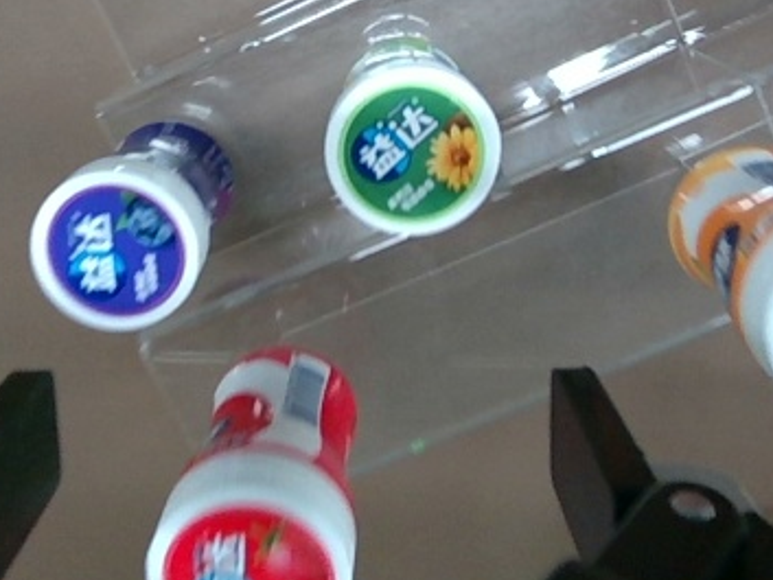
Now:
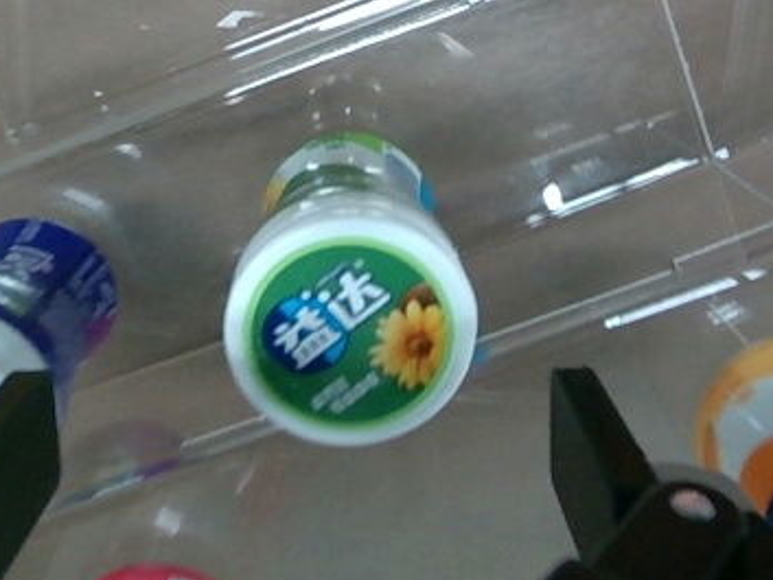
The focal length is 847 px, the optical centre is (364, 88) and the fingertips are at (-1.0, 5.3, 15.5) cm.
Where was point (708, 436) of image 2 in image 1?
[676, 223]
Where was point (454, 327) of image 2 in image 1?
[484, 143]
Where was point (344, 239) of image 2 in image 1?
[404, 83]
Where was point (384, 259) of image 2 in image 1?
[432, 96]
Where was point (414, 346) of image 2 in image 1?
[457, 158]
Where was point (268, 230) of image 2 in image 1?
[350, 85]
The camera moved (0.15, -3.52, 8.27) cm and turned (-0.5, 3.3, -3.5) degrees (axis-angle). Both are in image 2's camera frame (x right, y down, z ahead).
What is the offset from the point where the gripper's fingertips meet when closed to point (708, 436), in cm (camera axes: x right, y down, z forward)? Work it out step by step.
In image 1: (676, 223)
Lens distortion: small
Without the rotation = (676, 223) rotated by (0.5, -3.3, 3.5) degrees = (613, 230)
Parallax in y = 230 - 436 = -206 px
Pixels from centre = 230 - 88 = 142 px
Depth = (focal length · move down - pixels from centre · move ahead) / parallax = (847 · (-3.52) - 142 · 8.27) / (-206) = (-2981.44 - 1174.34) / (-206) = -4155.78 / (-206) = 20.2 cm
Right of the camera = (x - centre x) · depth / focal length = (708 - 364) · 20.2 / 847 = 8.2 cm
Down from the camera = (y - centre y) · depth / focal length = (436 - 88) · 20.2 / 847 = 8.3 cm
Offset = (right, down, depth) - fingertips = (8.2, 8.3, 20.2) - (-1.0, 5.3, 15.5) = (9.2, 3.0, 4.7) cm
Between the fingers? no
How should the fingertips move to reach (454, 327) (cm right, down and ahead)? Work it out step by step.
In image 1: (484, 143)
Lens distortion: small
Without the rotation = (484, 143) rotated by (0.5, -3.3, 3.5) degrees = (431, 141)
Parallax in y = 141 - 327 = -186 px
Pixels from centre = 141 - 88 = 53 px
Depth = (focal length · move down - pixels from centre · move ahead) / parallax = (847 · (-3.52) - 53 · 8.27) / (-186) = (-2981.44 - 438.31) / (-186) = -3419.75 / (-186) = 18.4 cm
Right of the camera = (x - centre x) · depth / focal length = (454 - 364) · 18.4 / 847 = 2.0 cm
Down from the camera = (y - centre y) · depth / focal length = (327 - 88) · 18.4 / 847 = 5.2 cm
Offset = (right, down, depth) - fingertips = (2.0, 5.2, 18.4) - (-1.0, 5.3, 15.5) = (3.0, -0.1, 2.9) cm
Between the fingers? no
